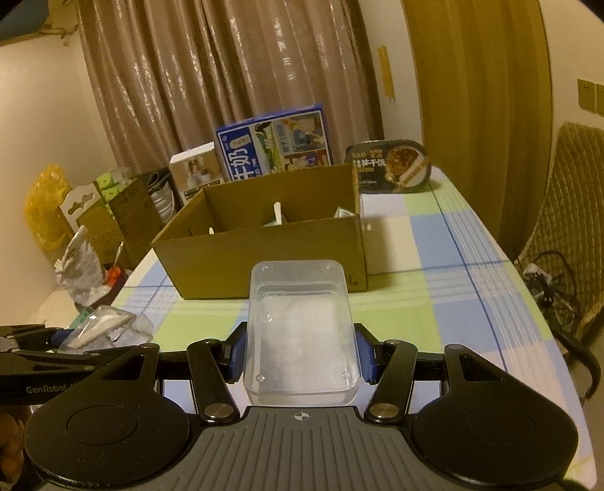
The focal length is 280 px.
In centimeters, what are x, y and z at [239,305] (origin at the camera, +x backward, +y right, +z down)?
(-45.7, -10.0, 7.2)

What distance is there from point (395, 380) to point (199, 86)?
1773mm

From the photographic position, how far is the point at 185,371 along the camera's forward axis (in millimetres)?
85

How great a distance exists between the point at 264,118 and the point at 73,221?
1294 millimetres

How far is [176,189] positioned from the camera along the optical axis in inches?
64.49

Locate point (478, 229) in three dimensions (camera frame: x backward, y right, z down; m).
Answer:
(-0.468, 0.345, -0.061)

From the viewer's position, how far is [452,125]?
2.162 feet

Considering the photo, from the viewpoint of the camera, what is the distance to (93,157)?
1562 millimetres

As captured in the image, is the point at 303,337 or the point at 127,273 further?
the point at 127,273

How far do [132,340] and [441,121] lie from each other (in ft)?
2.779

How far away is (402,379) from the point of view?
0.231ft

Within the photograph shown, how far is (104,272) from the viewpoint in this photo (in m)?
1.135

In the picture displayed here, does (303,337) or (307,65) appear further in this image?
(307,65)

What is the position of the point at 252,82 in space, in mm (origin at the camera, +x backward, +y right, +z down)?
(-1248, -246, -933)

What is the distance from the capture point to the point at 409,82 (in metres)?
0.684

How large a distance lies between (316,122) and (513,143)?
612mm

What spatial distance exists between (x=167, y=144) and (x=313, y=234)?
160.3 cm

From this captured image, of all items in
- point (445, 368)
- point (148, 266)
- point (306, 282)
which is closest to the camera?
point (445, 368)

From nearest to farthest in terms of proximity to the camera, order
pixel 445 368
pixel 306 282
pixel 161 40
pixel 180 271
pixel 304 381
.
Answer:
pixel 445 368 → pixel 304 381 → pixel 306 282 → pixel 180 271 → pixel 161 40

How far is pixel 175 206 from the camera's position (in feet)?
5.396

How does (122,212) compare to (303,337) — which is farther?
(122,212)

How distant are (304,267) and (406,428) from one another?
12.0 centimetres

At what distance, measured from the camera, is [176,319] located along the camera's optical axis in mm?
459
